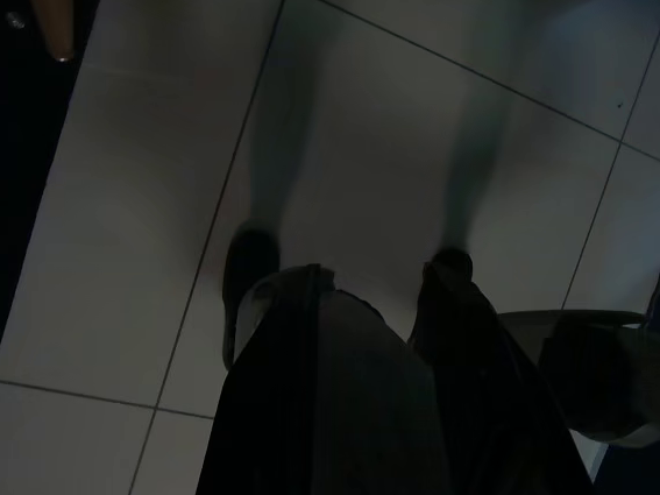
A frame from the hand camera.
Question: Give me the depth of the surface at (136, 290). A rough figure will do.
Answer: 573 millimetres

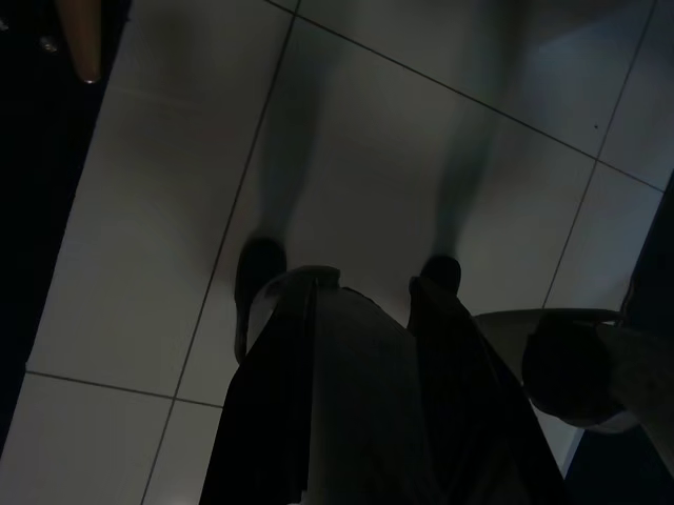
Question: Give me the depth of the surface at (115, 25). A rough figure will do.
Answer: 497 millimetres

